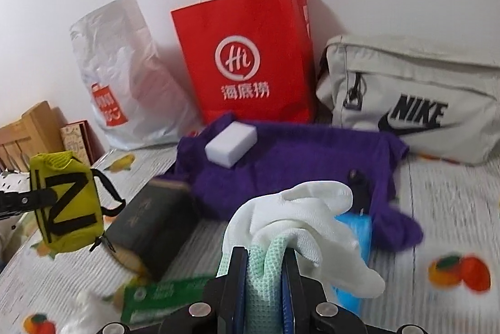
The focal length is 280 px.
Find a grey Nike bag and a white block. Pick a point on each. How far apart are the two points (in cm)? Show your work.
Grey Nike bag: at (448, 101), depth ≈ 35.2 cm
White block: at (233, 142), depth ≈ 45.1 cm
Offset in the image plane ≈ 34.0 cm
Depth offset = 45.1 - 35.2 = 9.9 cm
Straight-line distance = √(offset in the image plane² + depth offset²) = √(34.0² + 9.9²) = 35.4 cm
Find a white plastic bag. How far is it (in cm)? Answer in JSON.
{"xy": [140, 105], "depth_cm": 49.2}
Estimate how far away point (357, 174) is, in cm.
39.4
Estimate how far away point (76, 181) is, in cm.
23.9
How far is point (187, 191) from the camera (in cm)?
35.4
